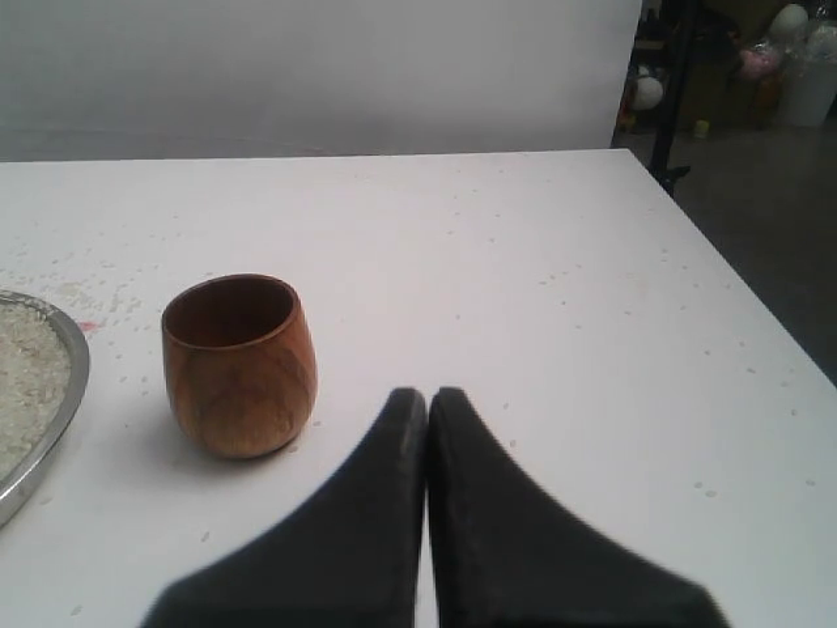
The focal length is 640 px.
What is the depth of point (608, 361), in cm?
41.0
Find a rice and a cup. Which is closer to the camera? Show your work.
Rice: at (33, 353), depth ≈ 37.3 cm
Cup: at (239, 365), depth ≈ 30.9 cm
Depths: 30.9 < 37.3
Closer: cup
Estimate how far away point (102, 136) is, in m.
0.709
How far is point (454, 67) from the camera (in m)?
0.663
